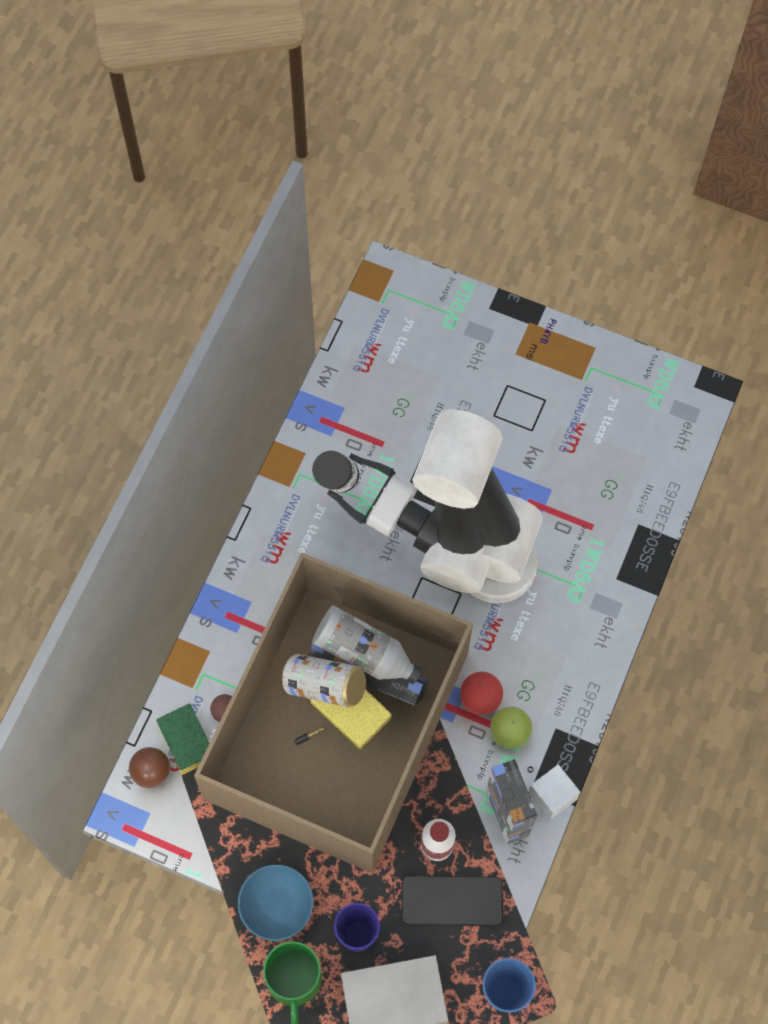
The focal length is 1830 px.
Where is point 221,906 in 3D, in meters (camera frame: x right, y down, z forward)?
(-0.322, 0.782, 3.631)

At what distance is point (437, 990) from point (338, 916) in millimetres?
193

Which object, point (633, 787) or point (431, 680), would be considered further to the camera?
point (633, 787)

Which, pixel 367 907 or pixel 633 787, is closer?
pixel 367 907

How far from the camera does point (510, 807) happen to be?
110.60 inches

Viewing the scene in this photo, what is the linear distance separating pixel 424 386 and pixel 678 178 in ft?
4.217

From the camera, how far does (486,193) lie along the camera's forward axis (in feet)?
13.850

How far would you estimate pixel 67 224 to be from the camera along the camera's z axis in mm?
4186

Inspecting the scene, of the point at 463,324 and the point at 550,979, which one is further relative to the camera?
the point at 550,979

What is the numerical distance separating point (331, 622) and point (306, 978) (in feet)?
1.835

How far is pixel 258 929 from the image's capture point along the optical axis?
2.889 m

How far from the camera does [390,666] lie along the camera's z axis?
290.4cm

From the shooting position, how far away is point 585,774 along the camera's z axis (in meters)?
2.999

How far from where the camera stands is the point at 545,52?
4362mm

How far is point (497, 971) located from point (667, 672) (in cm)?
112.4

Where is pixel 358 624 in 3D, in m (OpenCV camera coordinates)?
(-0.040, 0.179, 2.906)

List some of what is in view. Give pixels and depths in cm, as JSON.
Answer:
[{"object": "mug", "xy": [292, 975], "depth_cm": 287.6}, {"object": "box", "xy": [511, 801], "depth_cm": 281.3}]

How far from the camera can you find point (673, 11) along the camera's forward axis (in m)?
4.406
